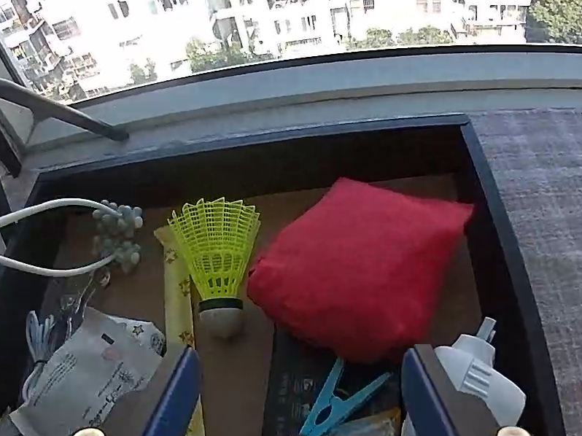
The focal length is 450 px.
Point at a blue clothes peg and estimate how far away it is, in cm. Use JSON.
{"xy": [332, 404], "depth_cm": 21.0}
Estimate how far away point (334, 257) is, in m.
0.24
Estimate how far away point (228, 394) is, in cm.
24.7
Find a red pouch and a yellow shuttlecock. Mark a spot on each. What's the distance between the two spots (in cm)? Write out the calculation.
Red pouch: pixel (361, 275), depth ≈ 22.6 cm
Yellow shuttlecock: pixel (219, 260), depth ≈ 27.0 cm
Offset in the image plane ≈ 8.0 cm
Depth offset = 27.0 - 22.6 = 4.4 cm
Distance = √(offset in the image plane² + depth offset²) = √(8.0² + 4.4²) = 9.1 cm
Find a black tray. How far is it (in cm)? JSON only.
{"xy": [489, 187], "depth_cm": 25.3}
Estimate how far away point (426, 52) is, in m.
0.39
